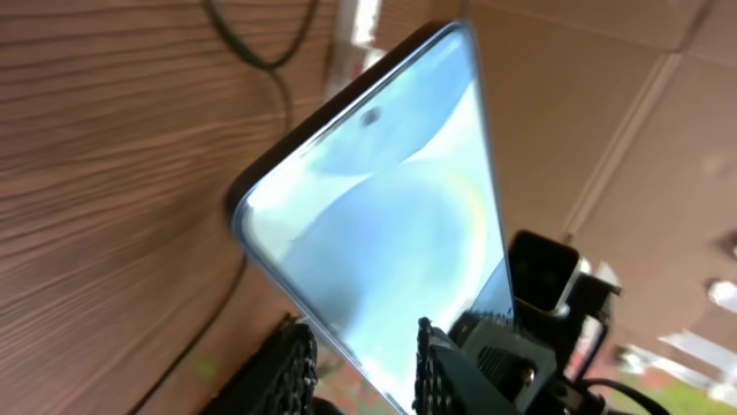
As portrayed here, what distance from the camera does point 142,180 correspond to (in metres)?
0.248

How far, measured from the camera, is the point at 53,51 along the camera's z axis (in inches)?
6.86

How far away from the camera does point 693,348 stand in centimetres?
78.8

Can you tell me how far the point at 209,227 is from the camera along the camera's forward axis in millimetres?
336

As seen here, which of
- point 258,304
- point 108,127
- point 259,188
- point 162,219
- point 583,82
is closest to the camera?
point 259,188

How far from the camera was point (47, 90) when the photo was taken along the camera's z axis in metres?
0.178

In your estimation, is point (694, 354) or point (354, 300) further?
point (694, 354)

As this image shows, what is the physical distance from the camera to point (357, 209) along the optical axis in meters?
0.090

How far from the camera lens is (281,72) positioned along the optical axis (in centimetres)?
35.0

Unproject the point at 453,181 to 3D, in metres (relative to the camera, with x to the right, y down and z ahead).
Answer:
(0.025, -0.008, 0.113)

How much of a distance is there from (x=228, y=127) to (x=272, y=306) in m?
0.310

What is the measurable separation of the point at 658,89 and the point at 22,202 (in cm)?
85.5

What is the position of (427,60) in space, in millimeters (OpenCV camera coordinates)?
(13, -34, 86)

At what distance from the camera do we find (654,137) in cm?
68.1

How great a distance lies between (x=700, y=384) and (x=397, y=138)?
3.573 feet

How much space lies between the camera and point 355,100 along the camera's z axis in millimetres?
78

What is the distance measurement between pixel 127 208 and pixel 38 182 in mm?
59

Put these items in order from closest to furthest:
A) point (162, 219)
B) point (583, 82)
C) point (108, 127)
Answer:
1. point (108, 127)
2. point (162, 219)
3. point (583, 82)

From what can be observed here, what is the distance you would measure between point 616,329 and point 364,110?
980 mm

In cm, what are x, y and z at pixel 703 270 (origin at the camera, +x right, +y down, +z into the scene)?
(65.5, 12.2, 72.9)

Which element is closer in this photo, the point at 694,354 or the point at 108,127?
the point at 108,127

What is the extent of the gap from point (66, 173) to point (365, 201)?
0.197 metres

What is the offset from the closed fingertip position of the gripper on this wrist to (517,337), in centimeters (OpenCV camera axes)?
(7.0, 2.6, 7.8)

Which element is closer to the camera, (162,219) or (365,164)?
(365,164)

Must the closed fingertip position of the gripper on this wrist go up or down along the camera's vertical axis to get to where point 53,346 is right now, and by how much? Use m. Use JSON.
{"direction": "down", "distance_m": 0.052}

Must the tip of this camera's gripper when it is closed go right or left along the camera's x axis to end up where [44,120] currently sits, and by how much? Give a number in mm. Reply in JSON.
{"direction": "left", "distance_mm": 158}

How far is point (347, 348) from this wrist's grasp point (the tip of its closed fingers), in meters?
0.017
